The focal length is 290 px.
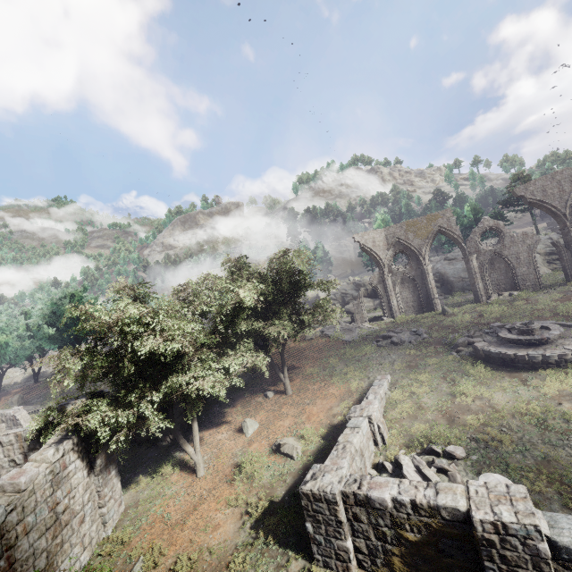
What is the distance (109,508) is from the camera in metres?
12.4

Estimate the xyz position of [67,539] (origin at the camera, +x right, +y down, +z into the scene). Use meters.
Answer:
(-8.02, 9.30, 10.50)

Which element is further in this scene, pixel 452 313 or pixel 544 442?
pixel 452 313

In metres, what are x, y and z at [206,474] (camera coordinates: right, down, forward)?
(-3.99, 9.37, 14.25)

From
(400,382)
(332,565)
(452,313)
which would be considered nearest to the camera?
(332,565)

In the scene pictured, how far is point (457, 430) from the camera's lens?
12.1 m

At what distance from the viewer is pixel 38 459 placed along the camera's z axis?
10.4 m

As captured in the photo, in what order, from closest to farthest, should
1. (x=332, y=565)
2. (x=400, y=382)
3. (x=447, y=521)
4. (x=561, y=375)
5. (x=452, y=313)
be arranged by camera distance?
(x=447, y=521)
(x=332, y=565)
(x=561, y=375)
(x=400, y=382)
(x=452, y=313)

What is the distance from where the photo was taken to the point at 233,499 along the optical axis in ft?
40.1

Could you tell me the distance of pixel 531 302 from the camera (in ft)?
76.7

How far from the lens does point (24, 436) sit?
12438 mm

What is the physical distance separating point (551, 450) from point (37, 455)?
18730mm

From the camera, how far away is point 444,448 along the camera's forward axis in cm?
1127

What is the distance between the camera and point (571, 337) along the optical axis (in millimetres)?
16188

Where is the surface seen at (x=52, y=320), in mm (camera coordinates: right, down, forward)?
(-26354, 3880, 32250)

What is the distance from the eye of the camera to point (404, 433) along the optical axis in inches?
524

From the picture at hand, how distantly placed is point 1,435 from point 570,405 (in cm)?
2457

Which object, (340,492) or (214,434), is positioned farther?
(214,434)

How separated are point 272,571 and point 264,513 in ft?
7.27

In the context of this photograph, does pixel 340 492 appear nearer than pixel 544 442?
Yes

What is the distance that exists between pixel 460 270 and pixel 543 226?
173ft

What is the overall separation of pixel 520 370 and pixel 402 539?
1218 centimetres

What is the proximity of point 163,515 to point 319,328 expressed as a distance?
2525 centimetres
